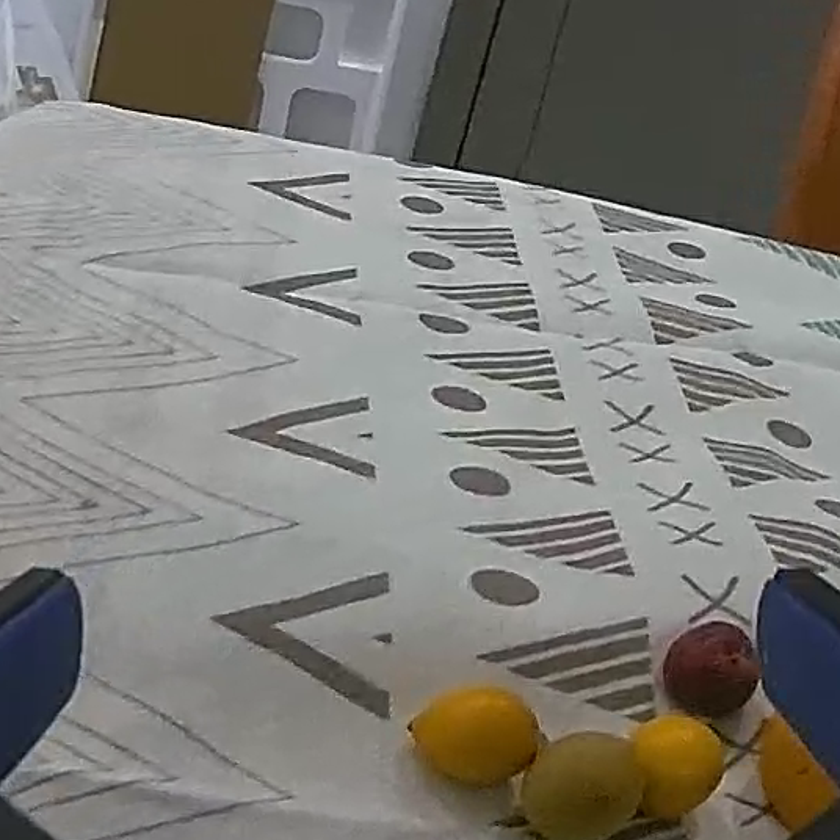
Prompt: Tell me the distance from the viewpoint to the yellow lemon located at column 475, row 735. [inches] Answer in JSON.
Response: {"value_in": 9.8}

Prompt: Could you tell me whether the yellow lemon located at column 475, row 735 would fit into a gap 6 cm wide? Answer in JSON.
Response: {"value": true}

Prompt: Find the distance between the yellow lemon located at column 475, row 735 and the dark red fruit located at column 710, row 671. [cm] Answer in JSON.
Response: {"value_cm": 6.9}

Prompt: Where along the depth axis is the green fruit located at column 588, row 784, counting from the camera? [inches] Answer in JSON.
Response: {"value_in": 9.3}

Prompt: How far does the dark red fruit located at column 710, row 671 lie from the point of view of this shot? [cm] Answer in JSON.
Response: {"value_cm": 28.1}

